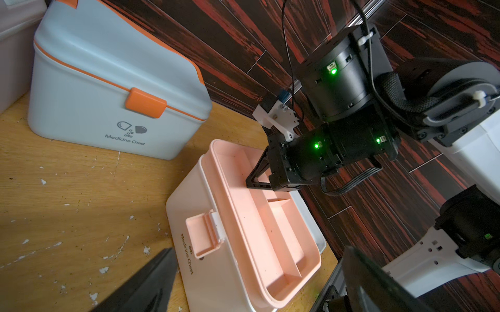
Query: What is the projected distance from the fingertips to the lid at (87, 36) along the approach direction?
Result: 17.7 centimetres
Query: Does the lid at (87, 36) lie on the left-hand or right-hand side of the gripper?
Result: left
